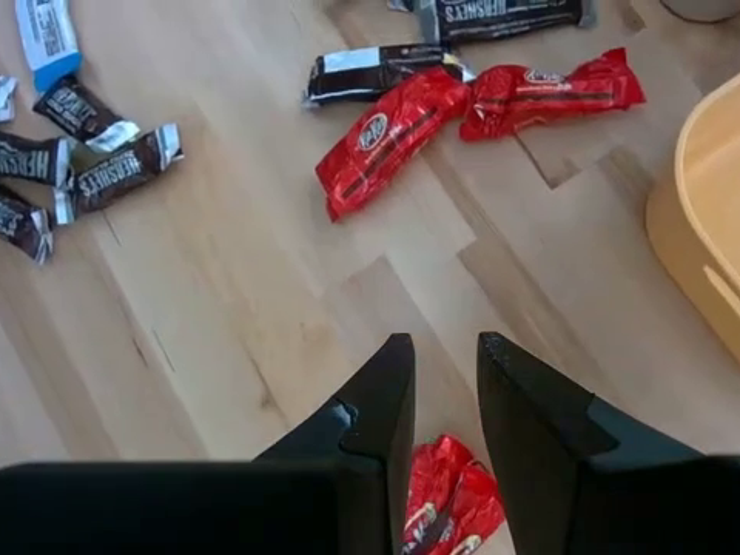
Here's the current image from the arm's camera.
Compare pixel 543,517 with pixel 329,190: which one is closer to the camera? pixel 543,517
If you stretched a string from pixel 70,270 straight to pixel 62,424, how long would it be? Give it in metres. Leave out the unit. 0.08
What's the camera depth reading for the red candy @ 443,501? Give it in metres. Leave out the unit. 0.23
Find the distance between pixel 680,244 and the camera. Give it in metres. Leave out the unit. 0.18
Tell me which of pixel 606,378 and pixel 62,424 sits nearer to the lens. pixel 606,378
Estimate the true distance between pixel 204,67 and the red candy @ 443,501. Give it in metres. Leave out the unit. 0.26
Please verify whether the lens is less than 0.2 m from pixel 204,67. No.
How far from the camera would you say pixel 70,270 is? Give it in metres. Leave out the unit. 0.29
